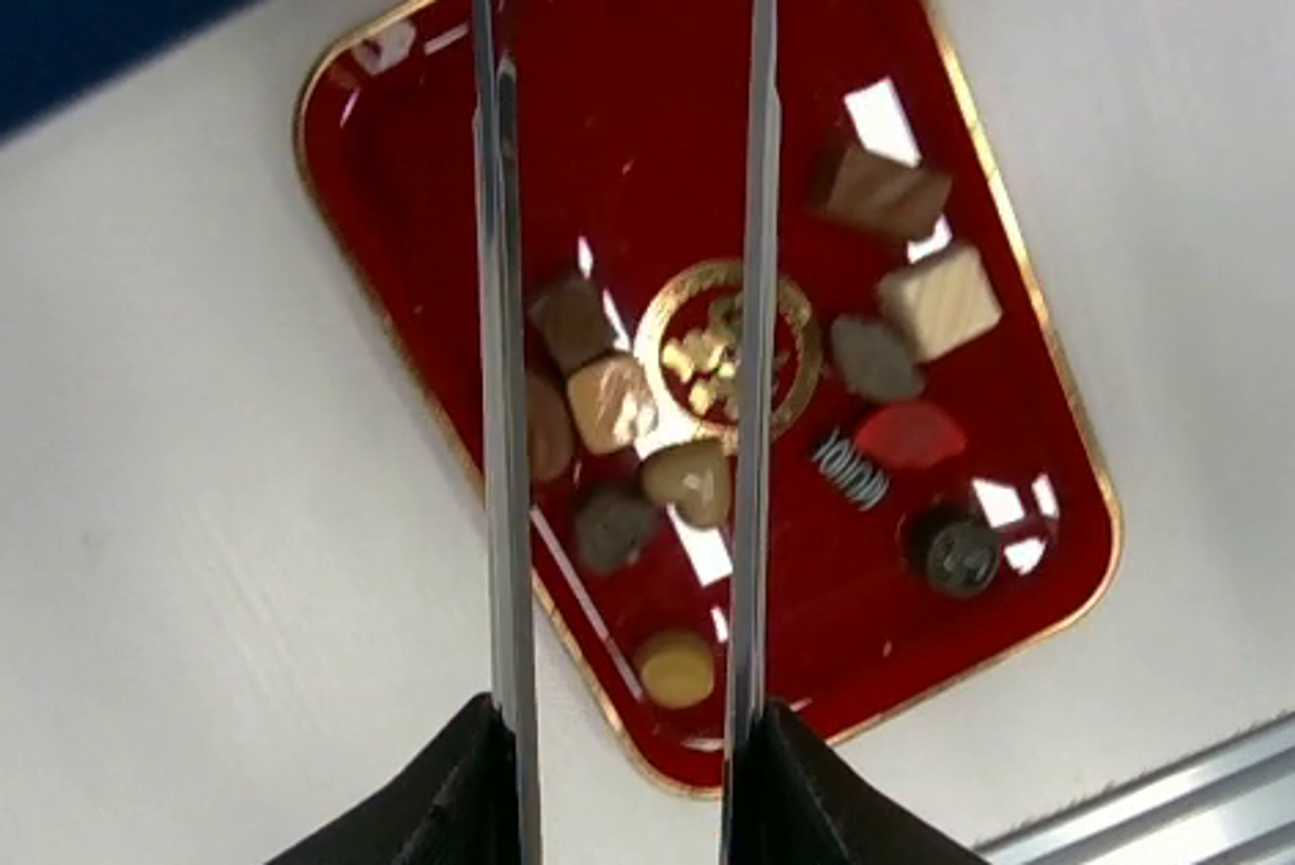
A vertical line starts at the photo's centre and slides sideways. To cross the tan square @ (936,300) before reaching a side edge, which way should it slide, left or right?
right
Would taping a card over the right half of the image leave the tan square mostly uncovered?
no
